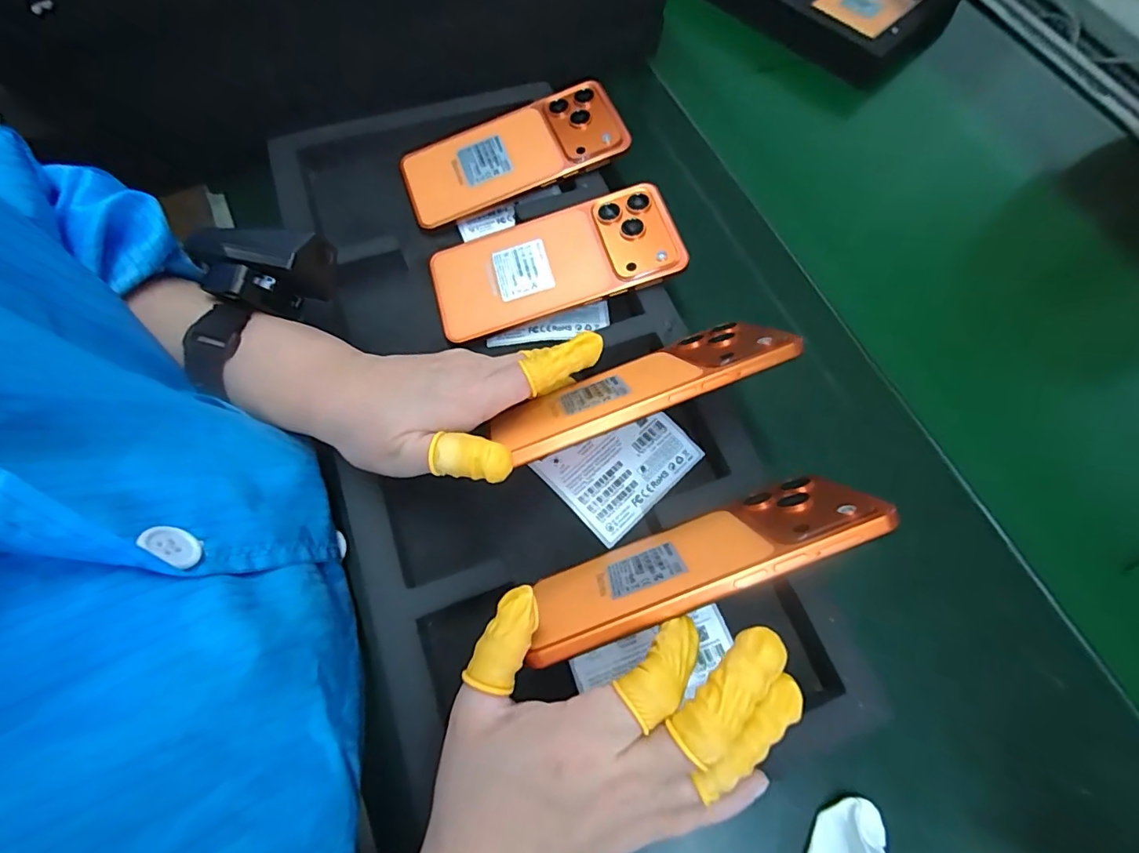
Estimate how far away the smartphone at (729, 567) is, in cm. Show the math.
Opposite edges: (527, 654), (894, 506)
Physical span across the line of sight ≈ 17.9 cm
Span in pixels = √((894 - 527)² + (654 - 506)²) = 396 px
Focal length ≈ 520 px
Depth = focal length × physical span / span in pixels = 520 × 17.9 / 396 = 23.5 cm
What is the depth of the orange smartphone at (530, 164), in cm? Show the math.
Opposite edges: (409, 199), (619, 114)
Physical span across the line of sight ≈ 16.9 cm
Span in pixels = √((619 - 409)² + (199 - 114)²) = 227 px
Depth = focal length × physical span / span in pixels = 520 × 16.9 / 227 = 38.7 cm
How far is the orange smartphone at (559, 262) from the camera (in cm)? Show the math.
Opposite edges: (437, 302), (674, 223)
Physical span across the line of sight ≈ 16.7 cm
Span in pixels = √((674 - 437)² + (302 - 223)²) = 250 px
Depth = focal length × physical span / span in pixels = 520 × 16.7 / 250 = 34.7 cm
